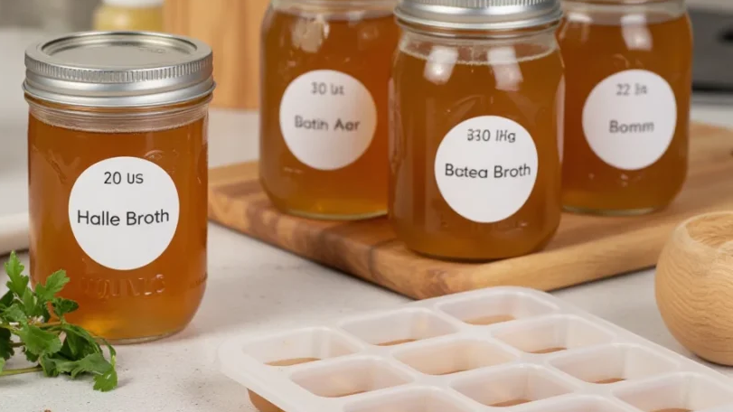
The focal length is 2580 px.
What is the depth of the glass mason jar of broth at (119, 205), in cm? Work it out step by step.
Endpoints: (119, 31), (119, 342)
True span ≈ 12.5 cm
Span in pixels = 342 - 31 = 311 px
Distance = focal length * true span / span in pixels = 2580 * 12.5 / 311 = 103.7 cm
